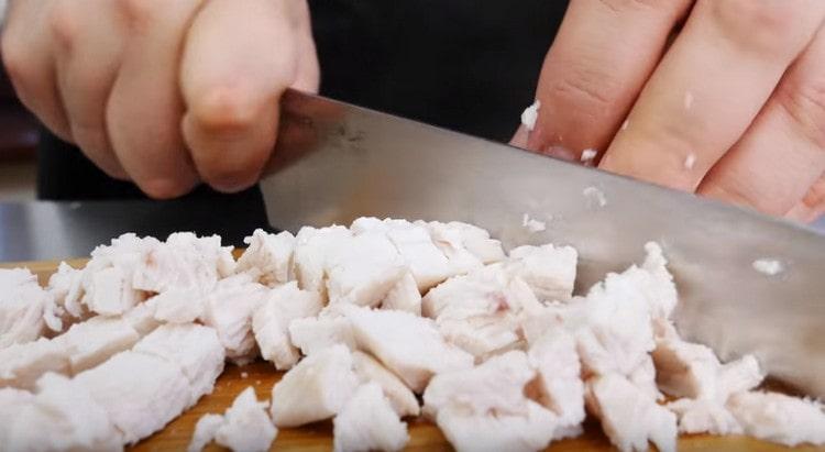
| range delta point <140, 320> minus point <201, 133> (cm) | -7.5 |
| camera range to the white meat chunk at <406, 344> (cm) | 31.0 |
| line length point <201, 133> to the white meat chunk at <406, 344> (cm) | 12.0 |
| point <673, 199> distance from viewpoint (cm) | 32.9 |
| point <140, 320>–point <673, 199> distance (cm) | 12.6 |
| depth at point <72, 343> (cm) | 31.8 |
